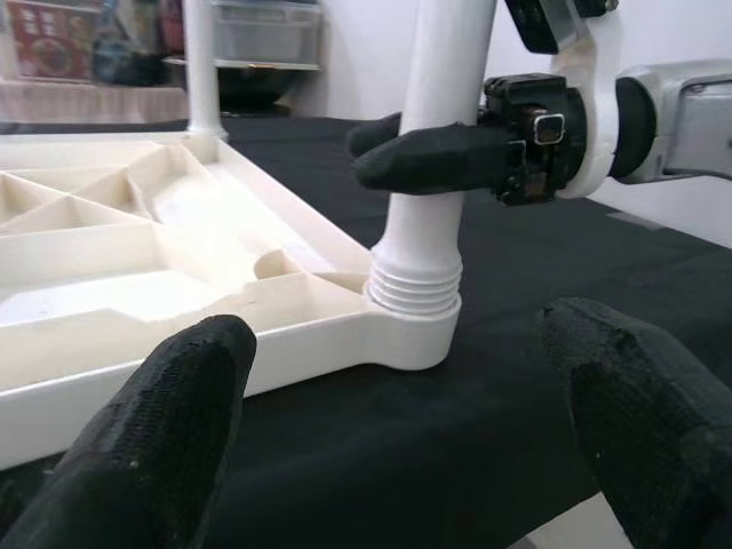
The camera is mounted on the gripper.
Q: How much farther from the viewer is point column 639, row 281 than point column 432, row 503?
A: 19.5 cm
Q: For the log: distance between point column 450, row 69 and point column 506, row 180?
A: 5.3 cm
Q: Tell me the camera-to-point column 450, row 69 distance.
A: 19.5 cm
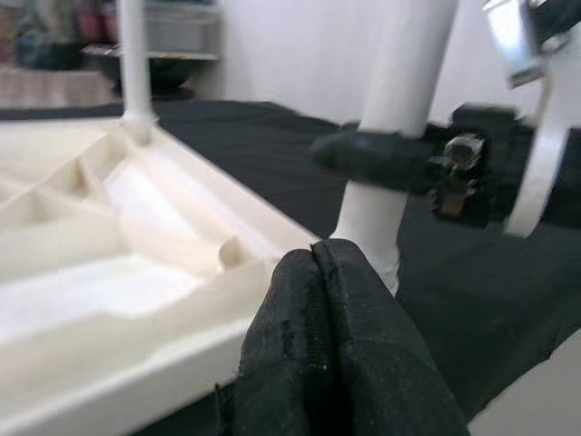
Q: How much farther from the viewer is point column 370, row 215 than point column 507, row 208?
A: 3.3 cm
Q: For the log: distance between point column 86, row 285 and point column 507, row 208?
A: 25.5 cm
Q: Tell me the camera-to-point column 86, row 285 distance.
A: 24.9 cm
